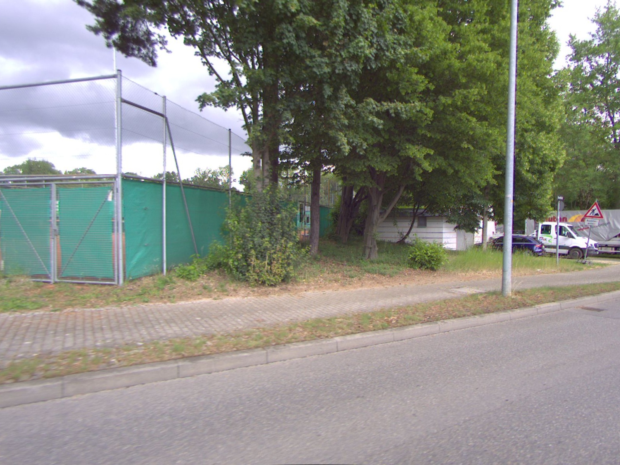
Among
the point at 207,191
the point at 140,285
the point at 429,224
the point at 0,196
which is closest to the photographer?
the point at 140,285

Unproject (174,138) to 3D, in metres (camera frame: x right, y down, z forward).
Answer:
(-3.21, -2.16, 9.17)

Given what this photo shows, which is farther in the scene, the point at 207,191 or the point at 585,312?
the point at 207,191

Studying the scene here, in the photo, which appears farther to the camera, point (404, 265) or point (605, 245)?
point (605, 245)

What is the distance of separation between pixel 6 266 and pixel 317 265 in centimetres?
690

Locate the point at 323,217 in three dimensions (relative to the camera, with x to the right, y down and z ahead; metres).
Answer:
(0.84, -0.87, 23.35)

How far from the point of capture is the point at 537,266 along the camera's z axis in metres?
14.4

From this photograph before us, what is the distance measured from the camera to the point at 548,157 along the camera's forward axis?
1550 cm

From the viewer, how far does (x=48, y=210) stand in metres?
7.86

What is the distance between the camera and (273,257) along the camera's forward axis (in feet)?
27.2

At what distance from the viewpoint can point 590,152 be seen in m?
29.4

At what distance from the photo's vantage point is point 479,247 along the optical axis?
15040 mm

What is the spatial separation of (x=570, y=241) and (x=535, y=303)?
20883mm

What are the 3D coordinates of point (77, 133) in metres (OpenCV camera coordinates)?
(-4.56, -1.86, 7.64)

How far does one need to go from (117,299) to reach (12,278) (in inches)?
118

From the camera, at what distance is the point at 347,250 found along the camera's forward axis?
14.3 meters

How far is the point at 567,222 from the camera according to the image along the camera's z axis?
29986 mm

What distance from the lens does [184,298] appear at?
6.82m

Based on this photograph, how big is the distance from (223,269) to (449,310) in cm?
474

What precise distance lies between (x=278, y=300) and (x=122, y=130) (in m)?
4.45

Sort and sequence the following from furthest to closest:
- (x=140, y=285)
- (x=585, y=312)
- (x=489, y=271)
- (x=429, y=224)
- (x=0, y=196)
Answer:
(x=429, y=224)
(x=489, y=271)
(x=0, y=196)
(x=585, y=312)
(x=140, y=285)

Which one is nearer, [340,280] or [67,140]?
[67,140]

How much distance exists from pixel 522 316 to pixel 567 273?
308 inches
